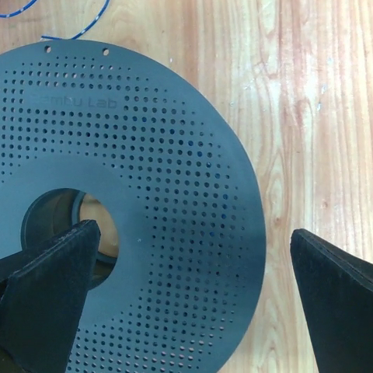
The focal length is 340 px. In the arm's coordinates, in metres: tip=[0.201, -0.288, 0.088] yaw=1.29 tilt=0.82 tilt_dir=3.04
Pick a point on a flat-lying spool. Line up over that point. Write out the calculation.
Flat-lying spool: pixel (171, 132)
Spot straight below the gripper: (198, 227)
Offset right in the image ≈ -0.013 m
Offset up in the image ≈ 0.045 m
Image right, in the arm's axes = (cos(yaw), sin(yaw)) = (cos(1.29), sin(1.29)) = (0.277, 0.961)
Image up, in the arm's axes = (-sin(yaw), cos(yaw)) = (-0.961, 0.277)
Move = offset right · image right + offset up · image up = -0.013 · (0.277, 0.961) + 0.045 · (-0.961, 0.277) = (-0.047, 0.000) m
Goal = tip + move = (0.201, -0.288) + (-0.047, 0.000) = (0.154, -0.288) m
Distance to move = √((-0.047)² + 0.000²) = 0.047 m
Lined up before moving (within 0.02 m)? 0.047 ≥ 0.02, so no
